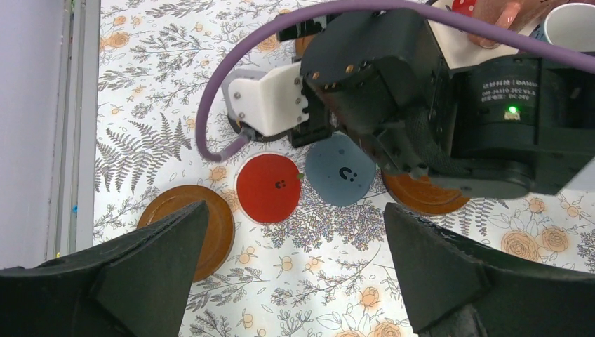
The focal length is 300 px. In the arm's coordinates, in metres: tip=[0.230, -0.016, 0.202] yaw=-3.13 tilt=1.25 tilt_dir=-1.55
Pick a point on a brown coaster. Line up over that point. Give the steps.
Brown coaster: pixel (430, 200)
Spot straight below the gripper: (301, 254)
Offset right in the image ≈ 0.146 m
Offset up in the image ≈ 0.057 m
Image right, in the arm's axes = (cos(yaw), sin(yaw)) = (cos(-3.13), sin(-3.13)) = (-1.000, -0.012)
Image up, in the arm's axes = (-sin(yaw), cos(yaw)) = (0.012, -1.000)
Move = offset right × image right + offset up × image up = 0.146 × (-1.000, -0.012) + 0.057 × (0.012, -1.000) = (-0.145, -0.059) m
Goal = tip + move = (0.230, -0.016) + (-0.145, -0.059) = (0.085, -0.075) m
Length of the move = √((-0.145)² + (-0.059)²) = 0.157 m
Lined up before moving (within 0.02 m)? 0.157 ≥ 0.02, so no
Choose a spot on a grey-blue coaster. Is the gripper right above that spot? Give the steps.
Grey-blue coaster: pixel (339, 168)
Spot straight below the gripper: (301, 254)
Offset right in the image ≈ 0.046 m
Offset up in the image ≈ 0.099 m
Image right, in the arm's axes = (cos(yaw), sin(yaw)) = (cos(-3.13), sin(-3.13)) = (-1.000, -0.012)
Image up, in the arm's axes = (-sin(yaw), cos(yaw)) = (0.012, -1.000)
Move = offset right × image right + offset up × image up = 0.046 × (-1.000, -0.012) + 0.099 × (0.012, -1.000) = (-0.045, -0.100) m
Goal = tip + move = (0.230, -0.016) + (-0.045, -0.100) = (0.185, -0.116) m
Length of the move = √((-0.045)² + (-0.100)²) = 0.110 m
Lined up (within 0.02 m)? 0.110 ≥ 0.02, so no
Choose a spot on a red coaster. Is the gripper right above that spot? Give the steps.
Red coaster: pixel (269, 182)
Spot straight below the gripper: (301, 254)
Offset right in the image ≈ -0.037 m
Offset up in the image ≈ 0.083 m
Image right, in the arm's axes = (cos(yaw), sin(yaw)) = (cos(-3.13), sin(-3.13)) = (-1.000, -0.012)
Image up, in the arm's axes = (-sin(yaw), cos(yaw)) = (0.012, -1.000)
Move = offset right × image right + offset up × image up = -0.037 × (-1.000, -0.012) + 0.083 × (0.012, -1.000) = (0.038, -0.083) m
Goal = tip + move = (0.230, -0.016) + (0.038, -0.083) = (0.268, -0.099) m
Length of the move = √(0.038² + (-0.083)²) = 0.091 m
Lined up (within 0.02 m)? 0.091 ≥ 0.02, so no
